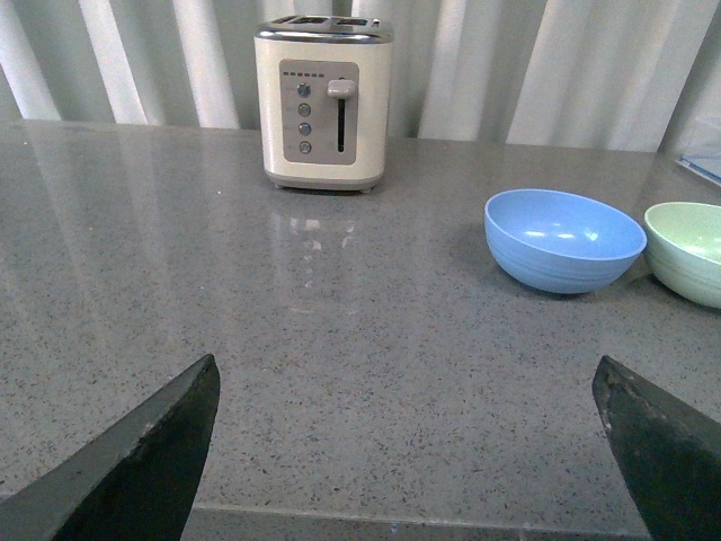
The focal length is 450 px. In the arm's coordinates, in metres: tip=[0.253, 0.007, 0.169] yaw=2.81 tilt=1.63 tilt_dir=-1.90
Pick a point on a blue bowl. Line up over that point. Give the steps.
Blue bowl: pixel (559, 241)
Spot straight below the gripper: below the picture
Offset right in the picture ≈ 0.191 m
Offset up in the picture ≈ 0.327 m
Picture right, in the arm's axes = (cos(yaw), sin(yaw)) = (cos(2.81), sin(2.81)) = (-0.946, 0.326)
Picture up, in the arm's axes = (-sin(yaw), cos(yaw)) = (-0.326, -0.946)
Move = offset right · picture right + offset up · picture up = 0.191 · (-0.946, 0.326) + 0.327 · (-0.326, -0.946) = (-0.287, -0.247) m
Target = tip + move = (0.253, 0.007) + (-0.287, -0.247) = (-0.034, -0.240) m
Distance to move = √((-0.287)² + (-0.247)²) = 0.379 m
Already lined up (within 0.02 m)? 0.379 ≥ 0.02, so no
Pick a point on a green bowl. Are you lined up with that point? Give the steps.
Green bowl: pixel (682, 254)
Spot straight below the gripper: below the picture
Offset right in the picture ≈ 0.255 m
Offset up in the picture ≈ 0.249 m
Picture right, in the arm's axes = (cos(yaw), sin(yaw)) = (cos(2.81), sin(2.81)) = (-0.946, 0.326)
Picture up, in the arm's axes = (-sin(yaw), cos(yaw)) = (-0.326, -0.946)
Move = offset right · picture right + offset up · picture up = 0.255 · (-0.946, 0.326) + 0.249 · (-0.326, -0.946) = (-0.322, -0.152) m
Target = tip + move = (0.253, 0.007) + (-0.322, -0.152) = (-0.069, -0.145) m
Distance to move = √((-0.322)² + (-0.152)²) = 0.356 m
Lined up (within 0.02 m)? 0.356 ≥ 0.02, so no
